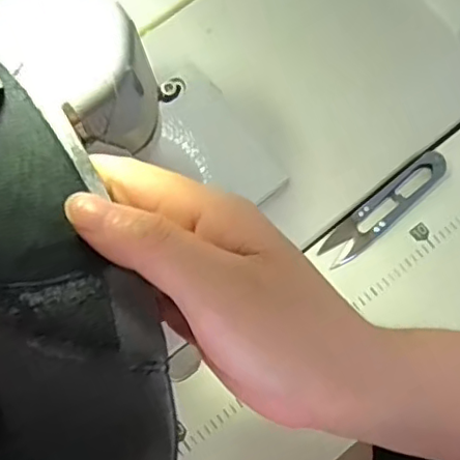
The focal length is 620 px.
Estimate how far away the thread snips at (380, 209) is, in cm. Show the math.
Endpoints: (318, 258), (439, 152)
Actual size ≈ 10.5 cm
Size in pixels = sqrt((439 - 318)^2 + (258 - 152)^2) = 161 px
Distance from the camera = focal length * actual size / size in pixels = 620 * 10.5 / 161 = 40.4 cm
